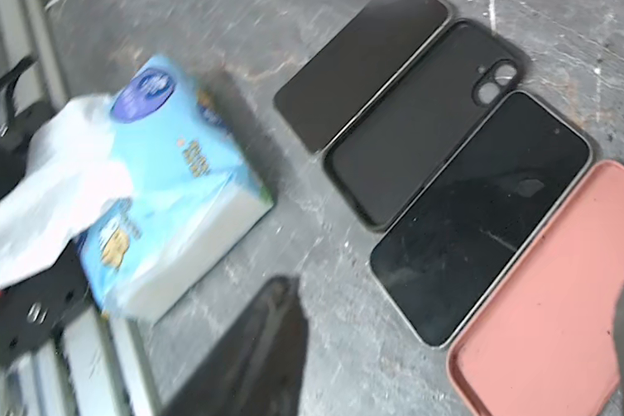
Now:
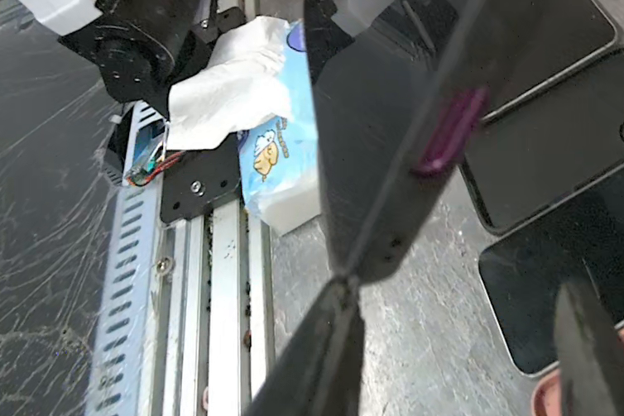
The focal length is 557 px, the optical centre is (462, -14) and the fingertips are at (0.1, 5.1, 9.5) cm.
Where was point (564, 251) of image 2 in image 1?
[447, 222]
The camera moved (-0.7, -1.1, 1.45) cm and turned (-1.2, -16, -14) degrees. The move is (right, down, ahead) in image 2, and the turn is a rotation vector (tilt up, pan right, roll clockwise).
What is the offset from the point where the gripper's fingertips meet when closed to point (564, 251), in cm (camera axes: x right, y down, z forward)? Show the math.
Same point in image 1: (447, 222)
Lens distortion: small, but non-square pixels can throw off triangulation
Depth by eye ≈ 33.6 cm
Right of the camera ≈ 6.2 cm
Down from the camera ≈ 15.0 cm
From the fingertips = (right, down, depth) - fingertips = (6.2, 15.0, 33.6) - (0.1, 5.1, 9.5) = (6.1, 9.9, 24.1) cm
Between the fingers? no
